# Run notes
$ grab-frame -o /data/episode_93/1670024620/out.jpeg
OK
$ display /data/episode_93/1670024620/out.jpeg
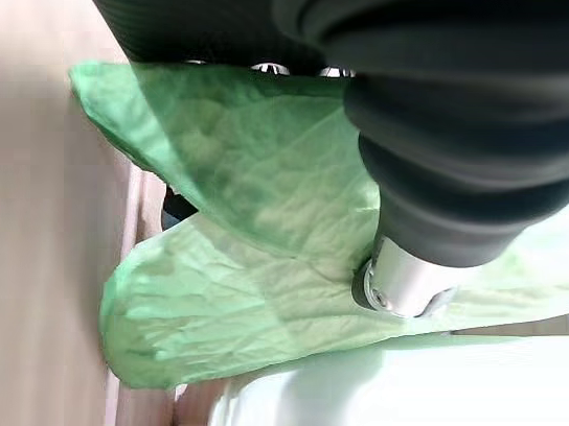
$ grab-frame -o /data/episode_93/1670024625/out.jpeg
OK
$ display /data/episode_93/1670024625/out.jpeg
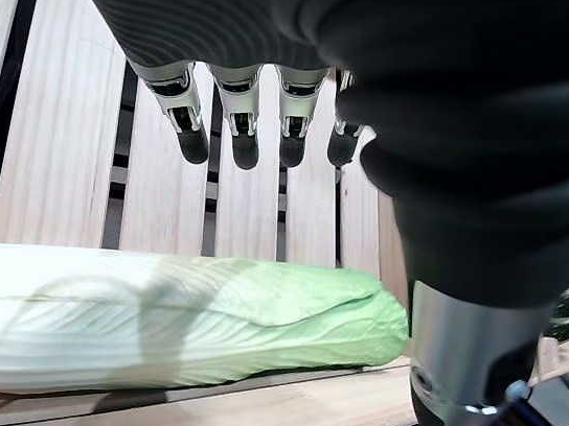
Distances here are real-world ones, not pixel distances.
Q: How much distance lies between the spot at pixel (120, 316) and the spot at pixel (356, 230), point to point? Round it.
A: 0.29 m
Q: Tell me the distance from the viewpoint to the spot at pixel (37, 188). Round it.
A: 0.23 m
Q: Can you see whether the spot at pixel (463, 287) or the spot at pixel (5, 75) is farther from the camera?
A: The spot at pixel (5, 75)
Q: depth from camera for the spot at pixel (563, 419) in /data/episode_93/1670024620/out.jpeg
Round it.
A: 0.10 m
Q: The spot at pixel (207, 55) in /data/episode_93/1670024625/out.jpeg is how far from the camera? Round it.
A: 0.09 m
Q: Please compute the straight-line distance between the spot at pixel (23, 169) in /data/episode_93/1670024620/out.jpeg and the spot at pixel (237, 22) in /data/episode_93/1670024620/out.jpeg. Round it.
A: 0.05 m
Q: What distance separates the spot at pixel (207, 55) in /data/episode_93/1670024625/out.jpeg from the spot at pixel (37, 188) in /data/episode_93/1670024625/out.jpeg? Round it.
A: 0.21 m
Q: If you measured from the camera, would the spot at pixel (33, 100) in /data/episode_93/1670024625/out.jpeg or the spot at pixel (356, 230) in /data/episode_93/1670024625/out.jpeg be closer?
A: The spot at pixel (33, 100) in /data/episode_93/1670024625/out.jpeg
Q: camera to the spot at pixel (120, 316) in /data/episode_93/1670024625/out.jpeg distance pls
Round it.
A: 0.15 m
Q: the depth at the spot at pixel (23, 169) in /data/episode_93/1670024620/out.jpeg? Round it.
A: 0.06 m
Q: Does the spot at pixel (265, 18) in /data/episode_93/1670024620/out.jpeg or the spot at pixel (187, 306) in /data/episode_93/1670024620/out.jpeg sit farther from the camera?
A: The spot at pixel (187, 306) in /data/episode_93/1670024620/out.jpeg
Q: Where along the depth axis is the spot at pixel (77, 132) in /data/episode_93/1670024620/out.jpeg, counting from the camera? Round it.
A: 0.08 m
